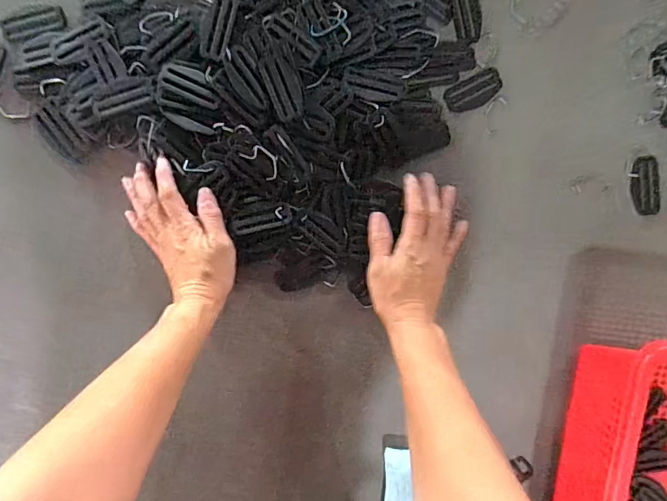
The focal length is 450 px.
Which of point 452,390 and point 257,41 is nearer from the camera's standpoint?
point 452,390

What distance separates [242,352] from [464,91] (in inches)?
13.86

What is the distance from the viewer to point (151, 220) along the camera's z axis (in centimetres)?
42.8

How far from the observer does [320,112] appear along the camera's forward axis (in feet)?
1.438

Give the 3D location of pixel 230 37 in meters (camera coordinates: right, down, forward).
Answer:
(-0.096, -0.196, 0.428)

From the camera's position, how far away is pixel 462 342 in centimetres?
47.7

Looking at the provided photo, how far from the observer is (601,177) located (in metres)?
0.483

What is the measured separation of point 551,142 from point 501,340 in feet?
0.702

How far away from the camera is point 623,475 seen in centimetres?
36.7

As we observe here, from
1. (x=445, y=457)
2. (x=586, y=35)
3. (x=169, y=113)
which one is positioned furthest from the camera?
(x=586, y=35)

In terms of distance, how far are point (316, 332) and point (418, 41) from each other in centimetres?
30.9

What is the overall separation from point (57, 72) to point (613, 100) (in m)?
0.556

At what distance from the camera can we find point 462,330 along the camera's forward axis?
47.8cm

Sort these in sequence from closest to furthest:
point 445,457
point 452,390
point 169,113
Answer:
point 445,457, point 452,390, point 169,113

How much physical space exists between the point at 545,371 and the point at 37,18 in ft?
2.067

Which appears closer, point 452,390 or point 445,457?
point 445,457

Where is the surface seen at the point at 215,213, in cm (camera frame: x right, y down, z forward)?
(-10.9, -3.3, 41.9)

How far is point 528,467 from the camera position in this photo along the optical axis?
0.497m

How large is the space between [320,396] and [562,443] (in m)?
0.269

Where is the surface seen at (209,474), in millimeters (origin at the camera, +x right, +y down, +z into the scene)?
(-137, 247, 483)

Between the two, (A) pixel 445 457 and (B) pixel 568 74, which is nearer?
(A) pixel 445 457

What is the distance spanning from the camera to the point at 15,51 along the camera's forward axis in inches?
17.55

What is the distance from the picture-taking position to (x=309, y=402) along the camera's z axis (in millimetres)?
493
